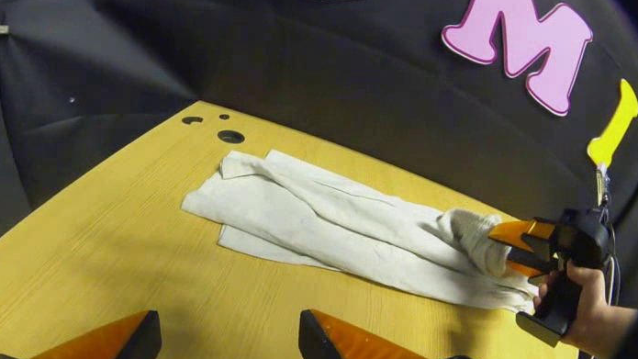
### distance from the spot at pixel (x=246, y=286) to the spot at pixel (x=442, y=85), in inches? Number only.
20.3

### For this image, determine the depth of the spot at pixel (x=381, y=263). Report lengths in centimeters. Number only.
40.4

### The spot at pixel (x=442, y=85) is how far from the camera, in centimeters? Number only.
51.5

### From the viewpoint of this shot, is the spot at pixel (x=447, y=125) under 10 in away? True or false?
False

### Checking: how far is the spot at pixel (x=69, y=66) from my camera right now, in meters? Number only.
0.420

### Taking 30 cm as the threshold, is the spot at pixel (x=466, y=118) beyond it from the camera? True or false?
True

